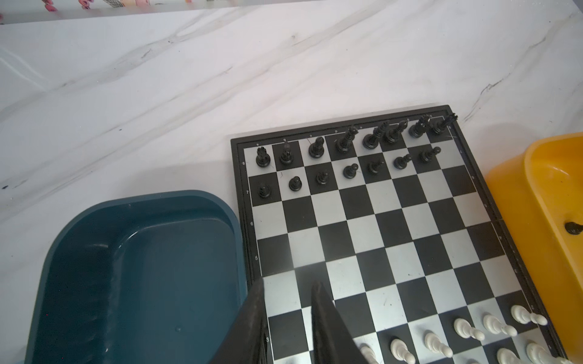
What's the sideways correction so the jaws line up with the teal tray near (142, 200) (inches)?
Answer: Left 5.3in.
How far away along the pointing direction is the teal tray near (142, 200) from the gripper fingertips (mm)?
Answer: 101mm.
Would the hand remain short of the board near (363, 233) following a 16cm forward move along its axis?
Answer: Nope.
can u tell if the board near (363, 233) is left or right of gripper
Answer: Right.
